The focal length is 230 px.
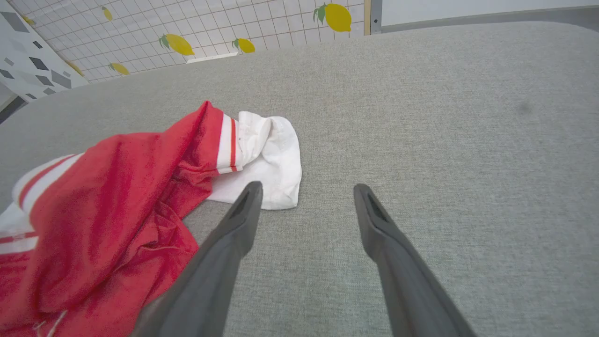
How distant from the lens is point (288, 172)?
0.182 meters

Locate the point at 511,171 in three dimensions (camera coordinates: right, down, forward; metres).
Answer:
(0.147, 0.002, 0.157)

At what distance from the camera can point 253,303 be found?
0.141 meters

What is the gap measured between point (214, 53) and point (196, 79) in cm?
63.2

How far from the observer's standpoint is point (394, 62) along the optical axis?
258 millimetres

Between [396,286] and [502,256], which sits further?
[502,256]

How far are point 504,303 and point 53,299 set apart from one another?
10.38 inches

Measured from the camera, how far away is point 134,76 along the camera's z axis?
0.389 metres

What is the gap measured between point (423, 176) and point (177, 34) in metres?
0.960

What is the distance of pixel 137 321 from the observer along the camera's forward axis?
0.146 meters

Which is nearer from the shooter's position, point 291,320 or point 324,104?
point 291,320

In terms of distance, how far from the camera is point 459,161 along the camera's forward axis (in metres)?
0.167

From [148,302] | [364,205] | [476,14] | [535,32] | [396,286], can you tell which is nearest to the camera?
[396,286]

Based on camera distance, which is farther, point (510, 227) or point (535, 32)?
point (535, 32)

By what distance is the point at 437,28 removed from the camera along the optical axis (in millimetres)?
298

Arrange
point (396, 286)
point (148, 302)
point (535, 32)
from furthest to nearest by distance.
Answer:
point (535, 32), point (148, 302), point (396, 286)

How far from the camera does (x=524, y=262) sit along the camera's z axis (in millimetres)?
128

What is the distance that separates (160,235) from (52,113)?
0.395m

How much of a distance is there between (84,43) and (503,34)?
4.221 ft

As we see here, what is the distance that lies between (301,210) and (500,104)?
0.192m

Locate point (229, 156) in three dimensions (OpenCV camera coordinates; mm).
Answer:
(-56, -9, 183)

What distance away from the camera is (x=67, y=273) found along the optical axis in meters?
0.140

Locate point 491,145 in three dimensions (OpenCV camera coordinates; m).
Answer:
(0.143, -0.017, 0.170)
